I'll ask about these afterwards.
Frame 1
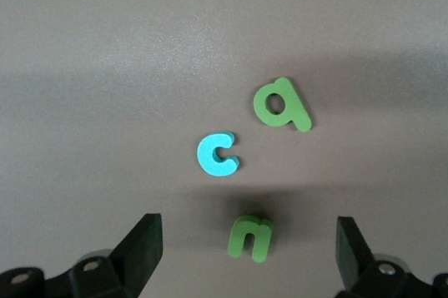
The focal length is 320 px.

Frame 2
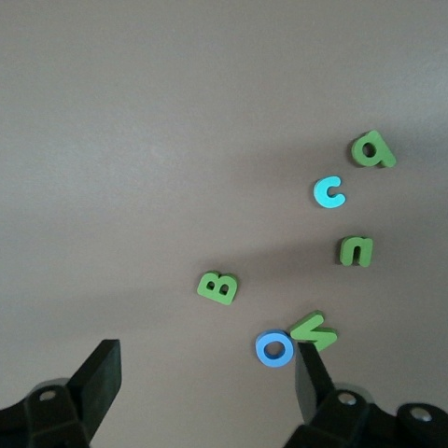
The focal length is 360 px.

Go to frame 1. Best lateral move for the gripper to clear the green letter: left.
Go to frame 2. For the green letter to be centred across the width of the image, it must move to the left.
